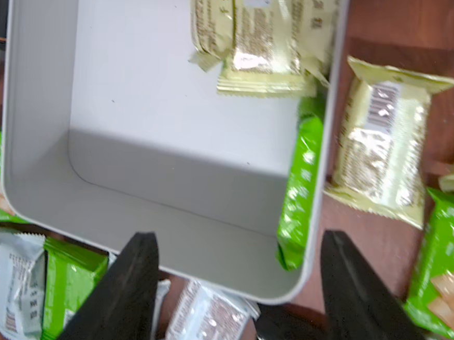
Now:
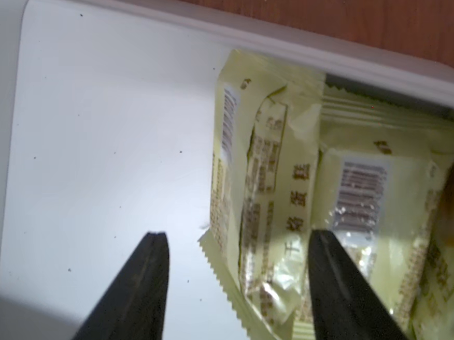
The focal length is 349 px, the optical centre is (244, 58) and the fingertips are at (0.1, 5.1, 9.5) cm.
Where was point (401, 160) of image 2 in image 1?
out of view
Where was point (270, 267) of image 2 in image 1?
[213, 24]
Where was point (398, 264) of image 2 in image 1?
[286, 17]
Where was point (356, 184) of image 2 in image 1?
out of view
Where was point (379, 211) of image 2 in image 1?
out of view
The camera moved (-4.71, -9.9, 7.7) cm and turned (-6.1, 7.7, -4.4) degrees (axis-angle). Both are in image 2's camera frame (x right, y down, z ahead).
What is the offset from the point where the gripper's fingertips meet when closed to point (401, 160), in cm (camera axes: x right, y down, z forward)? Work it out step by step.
In image 1: out of view, so can't triangulate
Depth ~ 10.1 cm
Right of the camera ~ 4.6 cm
Down from the camera ~ 2.8 cm
From the fingertips = (right, down, depth) - fingertips = (4.6, 2.8, 10.1) - (0.1, 5.1, 9.5) = (4.5, -2.3, 0.6) cm
If I closed now, would that point be between the fingertips? no
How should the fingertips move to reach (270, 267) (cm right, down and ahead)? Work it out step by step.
In image 1: (213, 24)
Lens distortion: small
With the camera's turn undone = (213, 24) rotated by (6.1, -7.7, 4.4) degrees = (168, -19)
Disparity in y = -19 - 267 = -286 px
Pixels from centre = -19 - 58 = -77 px
Depth = (focal length * move down - pixels from centre * move ahead) / disparity = (349 * (-9.9) - (-77) * 7.7) / (-286) = (-3455.1 - (-592.9)) / (-286) = -2862.2 / (-286) = 10.0 cm
Right of the camera ~ 0.7 cm
Down from the camera ~ 5.6 cm
From the fingertips = (right, down, depth) - fingertips = (0.7, 5.6, 10.0) - (0.1, 5.1, 9.5) = (0.6, 0.5, 0.5) cm
If I closed now, would that point be between the fingertips? yes
